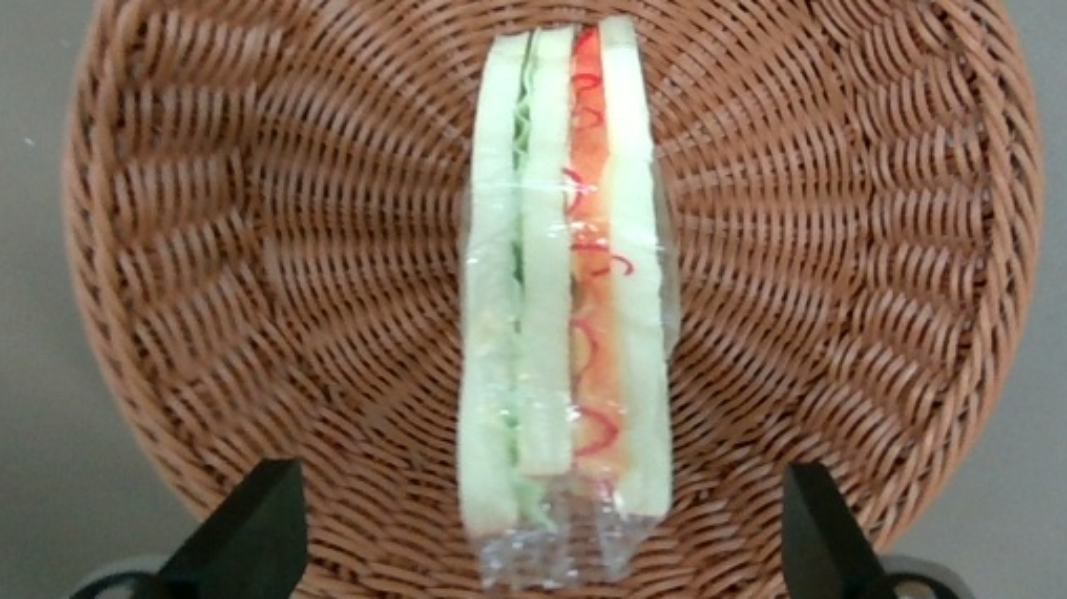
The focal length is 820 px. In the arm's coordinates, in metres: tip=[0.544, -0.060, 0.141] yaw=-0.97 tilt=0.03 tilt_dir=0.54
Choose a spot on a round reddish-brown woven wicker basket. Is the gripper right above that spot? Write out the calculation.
Round reddish-brown woven wicker basket: pixel (248, 78)
Spot straight below the gripper: (555, 438)
Offset right in the image ≈ -0.108 m
Offset up in the image ≈ 0.084 m
Image right, in the arm's axes = (cos(yaw), sin(yaw)) = (cos(-0.97), sin(-0.97)) = (0.565, -0.825)
Image up, in the arm's axes = (-sin(yaw), cos(yaw)) = (0.825, 0.565)
Move = offset right × image right + offset up × image up = -0.108 × (0.565, -0.825) + 0.084 × (0.825, 0.565) = (0.008, 0.137) m
Target = tip + move = (0.544, -0.060) + (0.008, 0.137) = (0.552, 0.077) m
Distance to move = √(0.008² + 0.137²) = 0.137 m
Lined up (within 0.02 m)? 0.137 ≥ 0.02, so no
